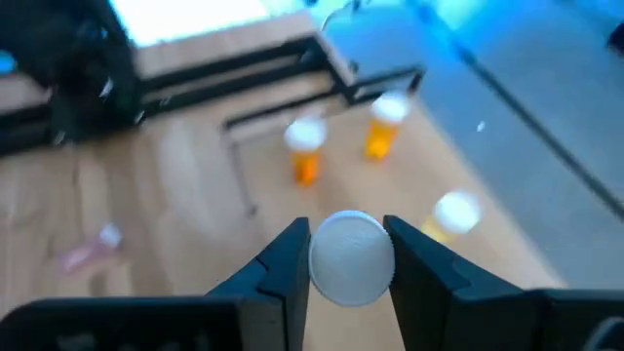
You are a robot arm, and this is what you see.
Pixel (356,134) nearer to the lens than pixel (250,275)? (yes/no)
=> No.
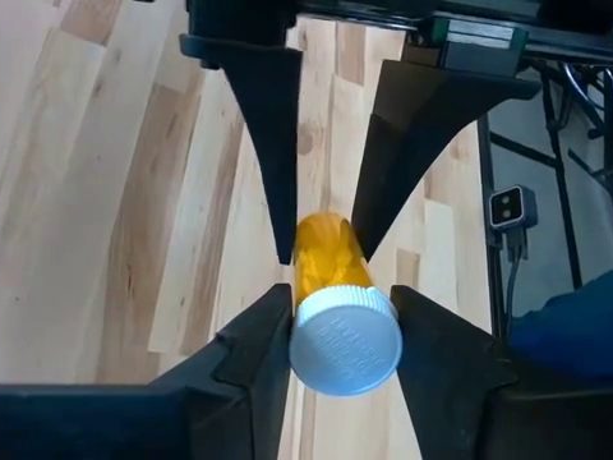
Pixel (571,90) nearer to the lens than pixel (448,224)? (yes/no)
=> No.
